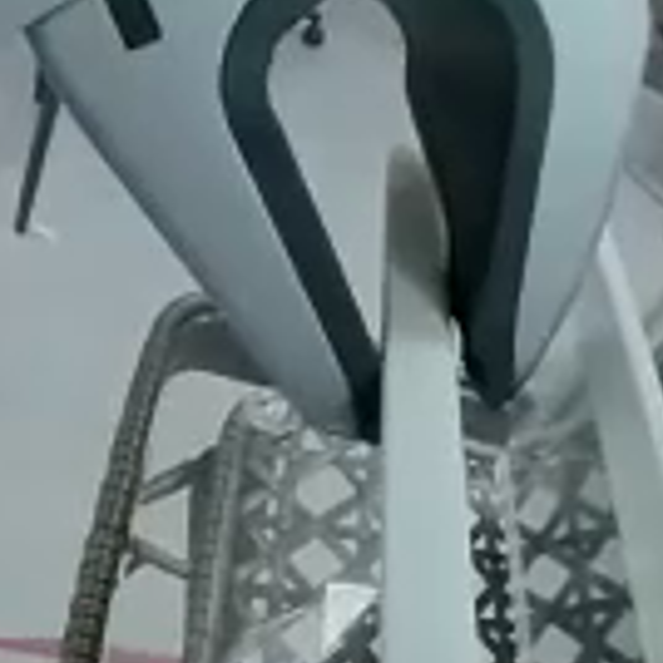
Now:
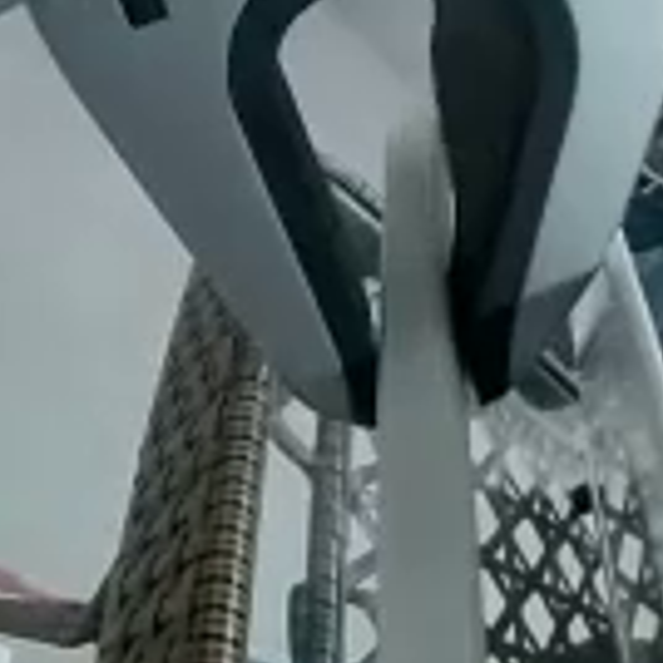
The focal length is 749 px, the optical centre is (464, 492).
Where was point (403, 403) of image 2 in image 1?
moved
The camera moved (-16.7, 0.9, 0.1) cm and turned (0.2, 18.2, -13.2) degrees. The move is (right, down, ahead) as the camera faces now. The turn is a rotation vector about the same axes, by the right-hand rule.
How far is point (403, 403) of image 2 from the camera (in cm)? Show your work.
Match in image 1: it moved, so can't triangulate
Depth: about 14.0 cm
